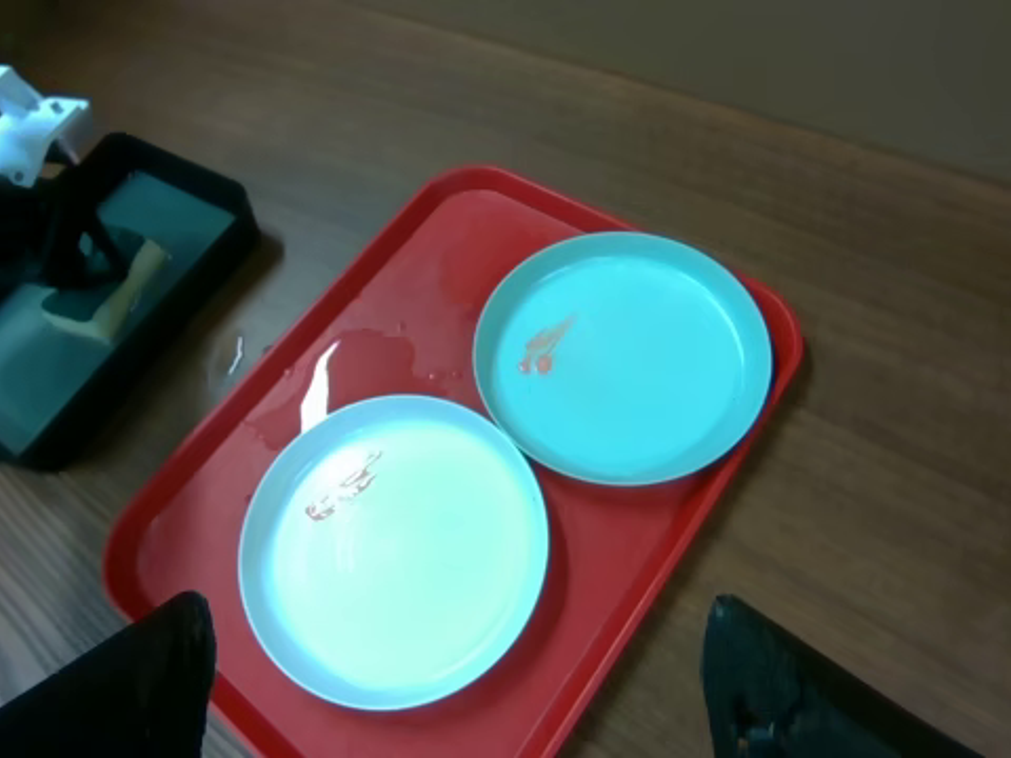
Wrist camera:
1. Would a 80 millimeters slot accommodate the plate at x=620, y=340 widthwise?
nope
